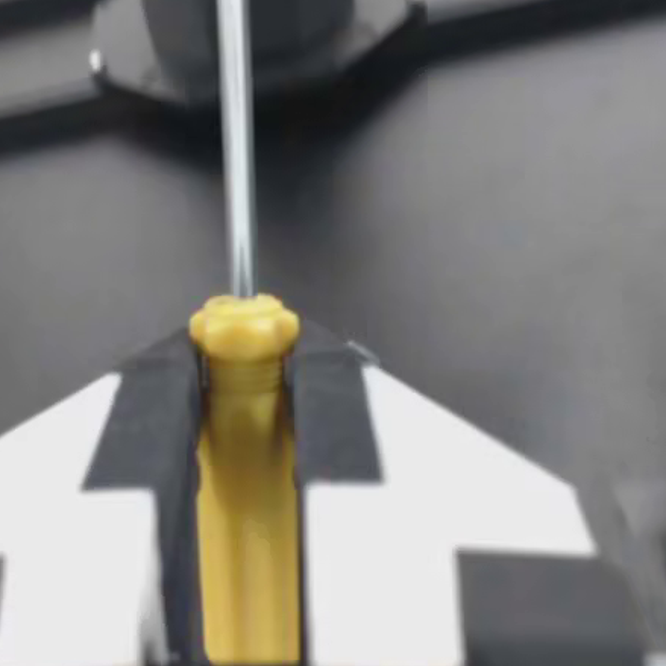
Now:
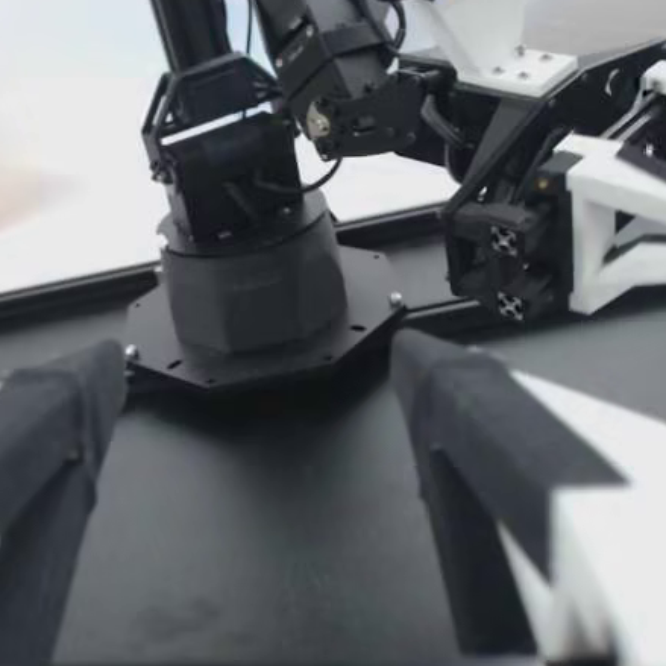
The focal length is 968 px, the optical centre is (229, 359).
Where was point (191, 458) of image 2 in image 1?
[171, 188]
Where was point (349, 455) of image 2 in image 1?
[355, 181]
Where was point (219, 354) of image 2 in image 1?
[201, 64]
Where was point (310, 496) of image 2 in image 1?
[308, 229]
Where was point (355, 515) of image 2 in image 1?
[361, 249]
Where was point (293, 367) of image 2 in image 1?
[290, 79]
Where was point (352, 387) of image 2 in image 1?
[359, 103]
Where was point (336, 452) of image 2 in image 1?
[339, 178]
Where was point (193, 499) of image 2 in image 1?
[172, 234]
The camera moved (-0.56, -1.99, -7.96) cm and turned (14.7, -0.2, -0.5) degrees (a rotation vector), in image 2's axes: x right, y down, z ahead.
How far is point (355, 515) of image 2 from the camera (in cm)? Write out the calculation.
In image 1: (361, 249)
Lens distortion: small
Without the rotation = (361, 249) rotated by (-14.7, 0.2, 0.5) degrees = (365, 500)
Parallax in y = 500 - 515 = -15 px
Pixels from centre = 500 - 359 = 141 px
Depth = (focal length · move down - pixels from centre · move ahead) / parallax = (968 · (-1.99) - 141 · (-7.96)) / (-15) = (-1926.32 - (-1122.36)) / (-15) = -803.96 / (-15) = 53.6 cm
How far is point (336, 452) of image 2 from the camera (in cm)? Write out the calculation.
In image 1: (339, 178)
Lens distortion: small
Without the rotation = (339, 178) rotated by (-14.7, 0.2, 0.5) degrees = (341, 429)
Parallax in y = 429 - 452 = -23 px
Pixels from centre = 429 - 359 = 70 px
Depth = (focal length · move down - pixels from centre · move ahead) / parallax = (968 · (-1.99) - 70 · (-7.96)) / (-23) = (-1926.32 - (-557.2)) / (-23) = -1369.12 / (-23) = 59.5 cm
